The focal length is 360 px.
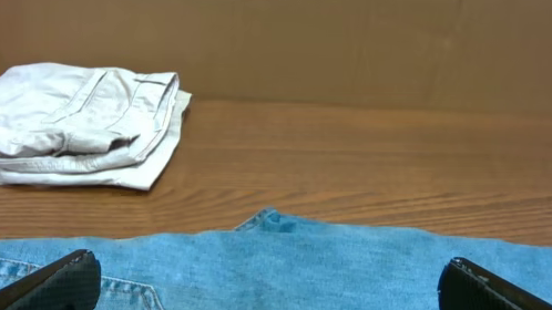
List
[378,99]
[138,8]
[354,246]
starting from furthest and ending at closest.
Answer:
[378,99] > [138,8] > [354,246]

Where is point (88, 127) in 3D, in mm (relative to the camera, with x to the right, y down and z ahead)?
(-215, -31, 407)

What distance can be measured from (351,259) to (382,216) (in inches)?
3.29

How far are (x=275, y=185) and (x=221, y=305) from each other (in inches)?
6.57

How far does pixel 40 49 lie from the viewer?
558mm

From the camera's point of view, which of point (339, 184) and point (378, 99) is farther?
point (378, 99)

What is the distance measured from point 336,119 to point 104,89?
35.6cm

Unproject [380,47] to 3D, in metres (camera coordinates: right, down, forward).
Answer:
(0.174, -0.180, 0.596)

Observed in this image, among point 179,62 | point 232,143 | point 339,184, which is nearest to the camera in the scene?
point 339,184

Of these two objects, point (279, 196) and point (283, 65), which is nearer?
point (279, 196)

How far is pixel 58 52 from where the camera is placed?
22.18 inches

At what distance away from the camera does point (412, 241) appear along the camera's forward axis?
352mm

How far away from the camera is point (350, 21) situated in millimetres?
569

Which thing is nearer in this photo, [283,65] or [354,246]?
[354,246]

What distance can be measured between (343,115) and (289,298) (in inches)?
14.90

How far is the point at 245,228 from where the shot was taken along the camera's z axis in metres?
0.353

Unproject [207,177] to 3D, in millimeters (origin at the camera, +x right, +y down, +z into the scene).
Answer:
(-79, 26, 418)

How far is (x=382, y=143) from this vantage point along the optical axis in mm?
533

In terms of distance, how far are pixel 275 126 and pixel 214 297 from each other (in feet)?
1.012

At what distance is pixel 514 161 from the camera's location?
20.67 inches

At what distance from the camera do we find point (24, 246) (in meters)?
0.296

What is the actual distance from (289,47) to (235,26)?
0.094m

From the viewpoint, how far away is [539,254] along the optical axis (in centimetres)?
35.8
